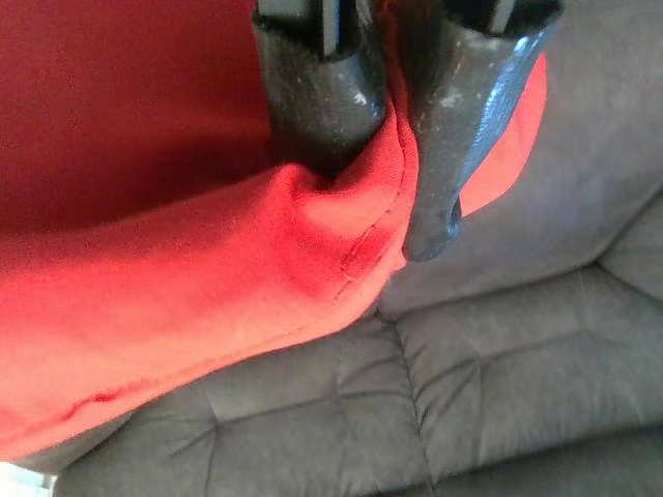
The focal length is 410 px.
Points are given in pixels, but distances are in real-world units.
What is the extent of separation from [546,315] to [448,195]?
88.4cm

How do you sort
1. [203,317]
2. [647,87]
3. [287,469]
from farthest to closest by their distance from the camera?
[287,469] → [647,87] → [203,317]

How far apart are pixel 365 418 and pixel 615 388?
49.7 cm

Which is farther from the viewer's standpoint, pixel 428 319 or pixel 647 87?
pixel 428 319

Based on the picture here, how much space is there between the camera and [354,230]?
0.061 m

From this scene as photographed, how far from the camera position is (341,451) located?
77.9cm

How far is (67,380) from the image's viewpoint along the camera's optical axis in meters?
0.065

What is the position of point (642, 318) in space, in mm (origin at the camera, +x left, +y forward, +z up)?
(-632, 825, -134)

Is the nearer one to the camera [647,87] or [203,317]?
[203,317]

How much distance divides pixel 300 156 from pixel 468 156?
0.99 inches

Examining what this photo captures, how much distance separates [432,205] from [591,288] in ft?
3.109

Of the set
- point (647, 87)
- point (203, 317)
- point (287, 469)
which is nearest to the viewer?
point (203, 317)

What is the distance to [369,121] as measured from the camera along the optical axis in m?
0.057

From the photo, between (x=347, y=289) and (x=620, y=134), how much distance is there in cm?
62.7

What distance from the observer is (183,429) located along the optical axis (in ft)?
2.558

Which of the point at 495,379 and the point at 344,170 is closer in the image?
the point at 344,170

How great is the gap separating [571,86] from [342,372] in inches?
24.30

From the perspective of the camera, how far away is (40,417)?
0.222 ft

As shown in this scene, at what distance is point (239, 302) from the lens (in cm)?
6.0

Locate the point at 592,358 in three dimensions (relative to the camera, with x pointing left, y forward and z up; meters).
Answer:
(-0.517, 0.809, -0.212)

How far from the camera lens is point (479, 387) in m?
0.812

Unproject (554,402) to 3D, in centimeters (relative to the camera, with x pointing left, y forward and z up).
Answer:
(-43.2, 79.1, -29.2)

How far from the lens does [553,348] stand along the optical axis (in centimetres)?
81.8
